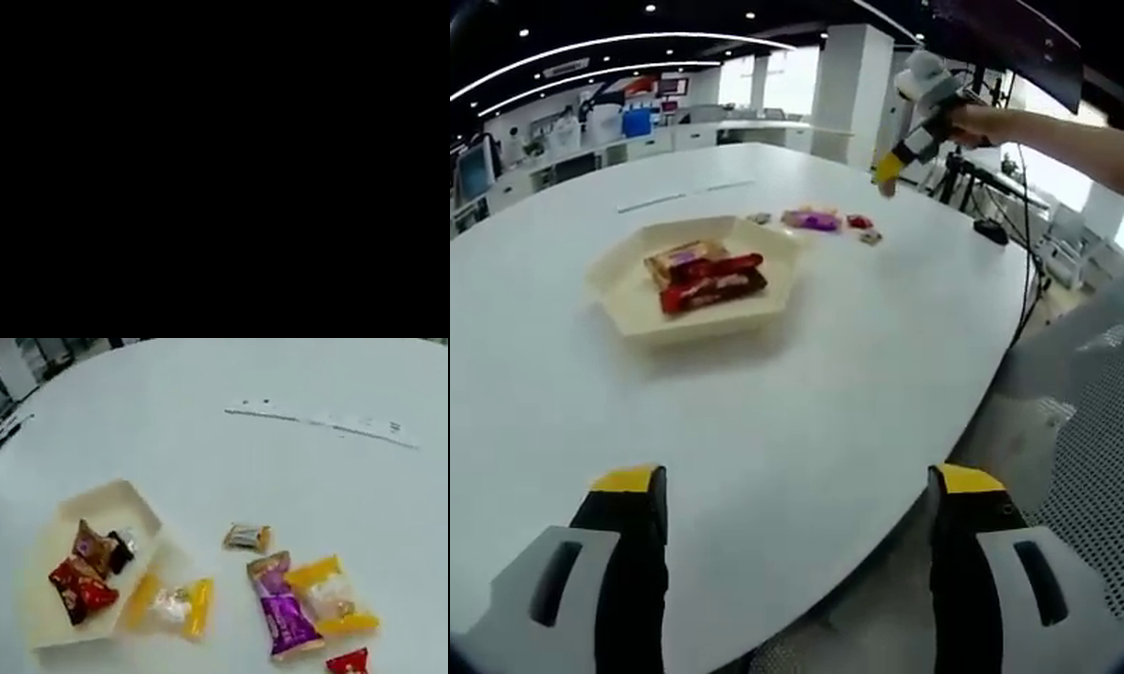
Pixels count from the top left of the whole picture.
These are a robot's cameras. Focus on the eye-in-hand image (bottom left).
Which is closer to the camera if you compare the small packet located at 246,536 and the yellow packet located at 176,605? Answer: yellow packet
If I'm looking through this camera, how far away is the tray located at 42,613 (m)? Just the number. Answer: 0.276
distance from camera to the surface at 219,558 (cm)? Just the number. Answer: 26.7
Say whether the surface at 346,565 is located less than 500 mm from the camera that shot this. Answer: yes
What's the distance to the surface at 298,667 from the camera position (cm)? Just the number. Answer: 18.3
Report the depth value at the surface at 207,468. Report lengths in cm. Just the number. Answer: 36.5
